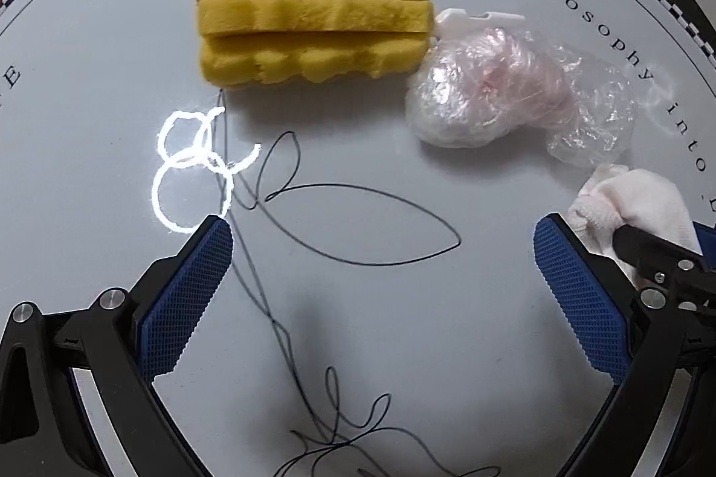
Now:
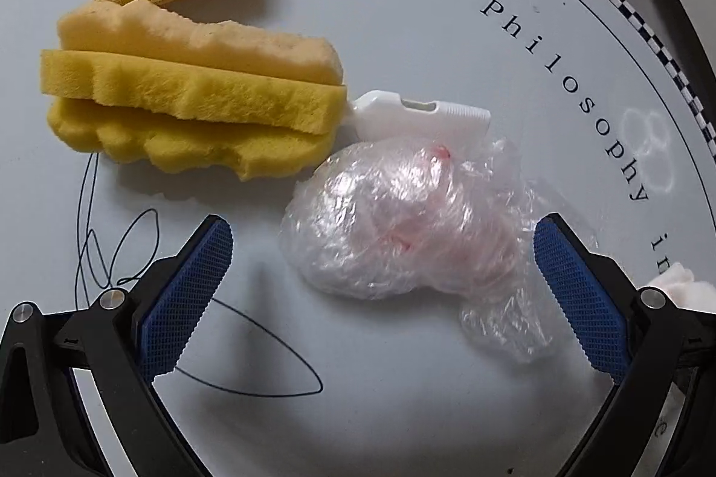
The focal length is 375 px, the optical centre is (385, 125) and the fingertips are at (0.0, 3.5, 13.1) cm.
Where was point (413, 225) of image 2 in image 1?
[499, 70]
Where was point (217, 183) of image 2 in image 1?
[345, 95]
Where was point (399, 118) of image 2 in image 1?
[466, 25]
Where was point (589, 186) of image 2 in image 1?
[599, 52]
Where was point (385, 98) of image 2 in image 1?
[455, 12]
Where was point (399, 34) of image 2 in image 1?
out of view
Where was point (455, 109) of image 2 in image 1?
[502, 15]
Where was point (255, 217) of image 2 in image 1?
[377, 114]
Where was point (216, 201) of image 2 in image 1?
[344, 112]
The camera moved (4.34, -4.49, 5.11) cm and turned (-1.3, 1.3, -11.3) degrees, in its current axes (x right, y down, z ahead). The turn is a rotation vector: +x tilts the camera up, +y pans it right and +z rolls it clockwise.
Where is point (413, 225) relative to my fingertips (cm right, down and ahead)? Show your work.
Match in image 1: (499, 70)
Lens distortion: small
With the camera's turn undone = (499, 70) rotated by (1.3, -1.3, 11.3) degrees = (499, 84)
Disparity in y = 84 - 225 = -141 px
Pixels from centre = 84 - 125 = -41 px
Depth = (focal length · move down - pixels from centre · move ahead) / disparity = (375 · (-4.49) - (-41) · 5.11) / (-141) = (-1683.75 - (-209.51)) / (-141) = -1474.24 / (-141) = 10.5 cm
Right of the camera = (x - centre x) · depth / focal length = (413 - 385) · 10.5 / 375 = 0.8 cm
Down from the camera = (y - centre y) · depth / focal length = (225 - 125) · 10.5 / 375 = 2.8 cm
From the fingertips = (right, down, depth) - fingertips = (0.8, 2.8, 10.5) - (0.0, 3.5, 13.1) = (0.8, -0.7, -2.6) cm
Between the fingers? maybe
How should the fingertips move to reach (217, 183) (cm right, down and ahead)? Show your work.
Match in image 1: (345, 95)
Lens distortion: too large to triangulate
Estimated depth ≈ 13.9 cm
Right of the camera ≈ -6.8 cm
Down from the camera ≈ 2.4 cm
From the fingertips = (right, down, depth) - fingertips = (-6.8, 2.4, 13.9) - (0.0, 3.5, 13.1) = (-6.8, -1.1, 0.8) cm
Between the fingers? no
